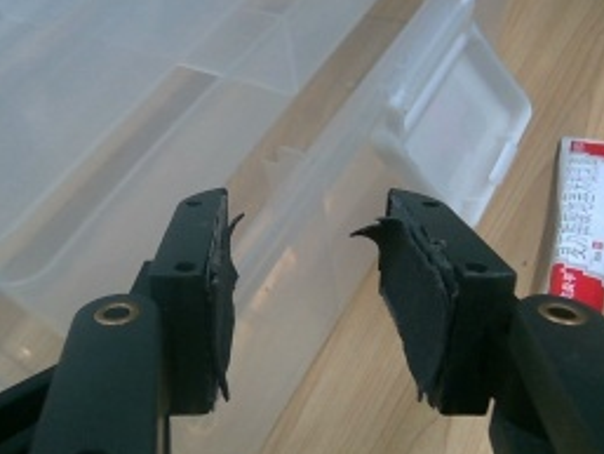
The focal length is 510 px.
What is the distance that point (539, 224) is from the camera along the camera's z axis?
240mm

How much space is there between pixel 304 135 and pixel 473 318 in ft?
0.748

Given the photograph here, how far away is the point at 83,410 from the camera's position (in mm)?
55

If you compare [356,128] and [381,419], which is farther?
[381,419]

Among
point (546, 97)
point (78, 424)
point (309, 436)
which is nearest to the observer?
point (78, 424)

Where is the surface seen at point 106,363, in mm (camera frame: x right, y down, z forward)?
(-25, 17, 63)

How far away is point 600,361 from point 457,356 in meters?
0.021

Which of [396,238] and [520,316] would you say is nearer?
[520,316]

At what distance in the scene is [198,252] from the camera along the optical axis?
0.279 ft

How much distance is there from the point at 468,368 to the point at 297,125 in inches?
9.37

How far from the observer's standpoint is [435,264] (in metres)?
0.087

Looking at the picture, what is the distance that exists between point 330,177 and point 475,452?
11.5 cm

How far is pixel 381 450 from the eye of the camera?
19.1 cm

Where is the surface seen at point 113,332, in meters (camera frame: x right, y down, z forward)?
(-0.026, 0.015, 0.069)

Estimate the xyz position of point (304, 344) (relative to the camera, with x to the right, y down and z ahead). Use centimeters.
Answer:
(0.1, 4.8, 20.9)

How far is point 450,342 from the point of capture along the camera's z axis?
0.269ft

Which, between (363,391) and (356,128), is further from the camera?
(363,391)

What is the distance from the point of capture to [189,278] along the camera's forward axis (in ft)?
0.255

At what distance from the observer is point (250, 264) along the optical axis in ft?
0.435

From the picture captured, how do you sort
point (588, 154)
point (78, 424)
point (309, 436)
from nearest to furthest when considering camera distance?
point (78, 424) → point (309, 436) → point (588, 154)

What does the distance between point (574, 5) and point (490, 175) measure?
213mm

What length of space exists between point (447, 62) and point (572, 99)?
0.140 m

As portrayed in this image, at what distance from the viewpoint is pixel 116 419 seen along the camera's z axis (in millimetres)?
54
